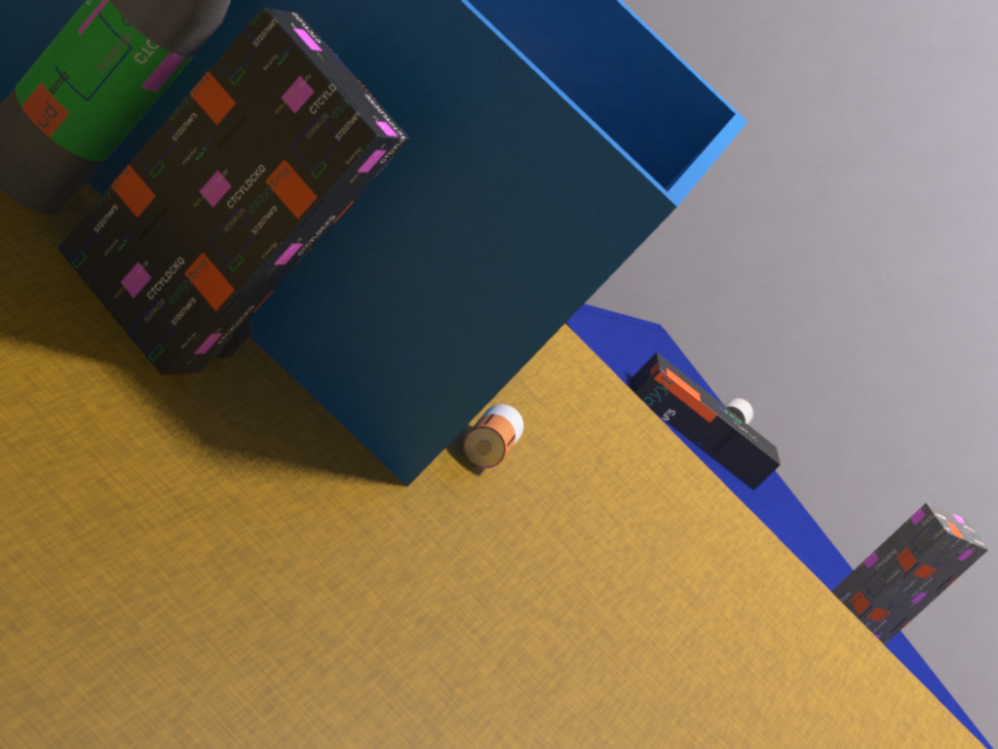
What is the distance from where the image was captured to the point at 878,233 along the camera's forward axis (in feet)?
13.779

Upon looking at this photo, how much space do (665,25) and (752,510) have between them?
2.063 metres

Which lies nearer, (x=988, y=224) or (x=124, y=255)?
(x=124, y=255)

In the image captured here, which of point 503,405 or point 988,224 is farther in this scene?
point 988,224

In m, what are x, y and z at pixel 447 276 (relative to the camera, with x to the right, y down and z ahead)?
(-0.028, -0.053, 1.326)

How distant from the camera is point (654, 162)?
1583 mm

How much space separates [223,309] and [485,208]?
16.3 cm

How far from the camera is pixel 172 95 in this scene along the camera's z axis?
4.379ft

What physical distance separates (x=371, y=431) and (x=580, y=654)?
0.169m

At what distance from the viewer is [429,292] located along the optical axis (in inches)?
52.37

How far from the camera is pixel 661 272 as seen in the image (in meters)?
4.423

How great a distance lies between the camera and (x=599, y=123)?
62.37 inches

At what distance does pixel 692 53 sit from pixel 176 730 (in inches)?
139.01

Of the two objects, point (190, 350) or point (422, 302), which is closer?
point (190, 350)

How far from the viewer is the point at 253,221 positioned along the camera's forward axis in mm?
1221

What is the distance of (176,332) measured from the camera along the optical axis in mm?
1243

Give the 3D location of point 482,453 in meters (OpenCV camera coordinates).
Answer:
(-0.009, 0.047, 1.444)
